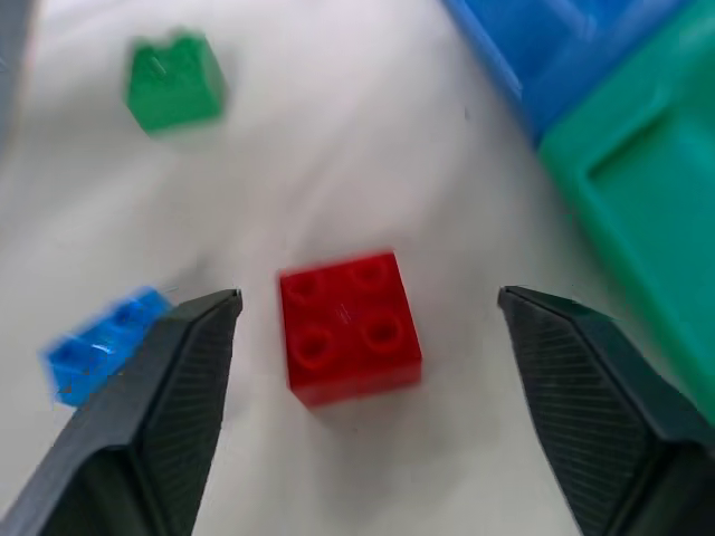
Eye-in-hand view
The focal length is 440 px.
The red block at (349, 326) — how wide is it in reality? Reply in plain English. Roughly 3 centimetres.
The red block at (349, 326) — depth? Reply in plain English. Around 11 centimetres.
